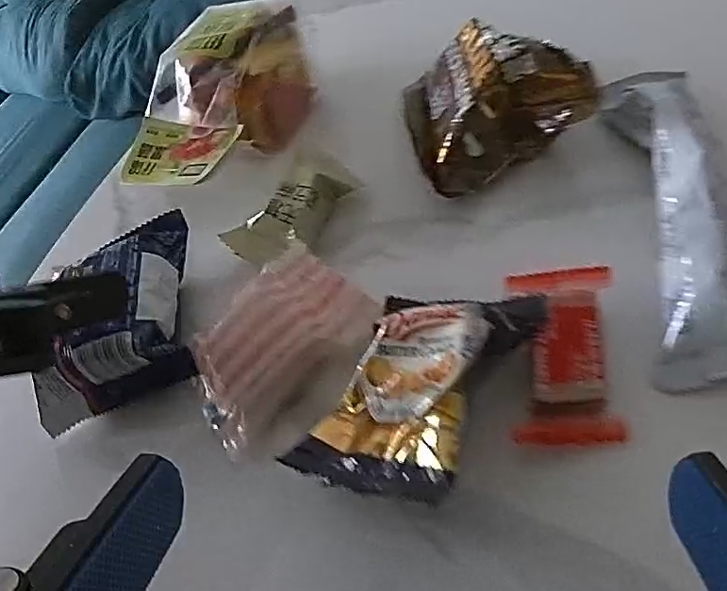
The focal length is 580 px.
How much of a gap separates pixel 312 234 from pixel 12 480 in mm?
188

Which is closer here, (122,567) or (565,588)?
(122,567)

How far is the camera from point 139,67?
41.02 inches

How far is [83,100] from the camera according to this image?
1160 mm

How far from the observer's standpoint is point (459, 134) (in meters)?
0.225

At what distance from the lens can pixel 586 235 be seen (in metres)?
0.212

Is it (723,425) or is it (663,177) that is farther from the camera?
(663,177)

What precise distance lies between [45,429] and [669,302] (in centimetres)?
25.2

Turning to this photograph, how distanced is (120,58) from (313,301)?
110.1 cm

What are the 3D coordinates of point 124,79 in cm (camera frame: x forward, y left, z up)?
(107.0, 50.3, 43.8)

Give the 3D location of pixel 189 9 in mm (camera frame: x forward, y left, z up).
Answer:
(979, 346, 539)

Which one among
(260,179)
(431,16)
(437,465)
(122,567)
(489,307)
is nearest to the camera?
(122,567)

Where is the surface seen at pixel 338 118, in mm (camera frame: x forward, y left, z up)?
(297, 15, 94)

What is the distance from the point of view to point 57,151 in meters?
1.243

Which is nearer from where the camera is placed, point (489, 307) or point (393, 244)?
point (489, 307)

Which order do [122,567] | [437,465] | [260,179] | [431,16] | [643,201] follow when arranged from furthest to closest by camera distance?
[431,16]
[260,179]
[643,201]
[437,465]
[122,567]

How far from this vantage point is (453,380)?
0.153 metres

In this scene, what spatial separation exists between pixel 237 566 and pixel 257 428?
50 mm

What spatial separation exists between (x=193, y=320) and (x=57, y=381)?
6.7 centimetres

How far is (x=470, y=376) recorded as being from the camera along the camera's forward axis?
0.637 feet

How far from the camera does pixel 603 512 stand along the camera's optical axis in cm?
15.5

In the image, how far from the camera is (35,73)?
1271 mm

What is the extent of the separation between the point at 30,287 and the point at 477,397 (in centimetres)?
15.3
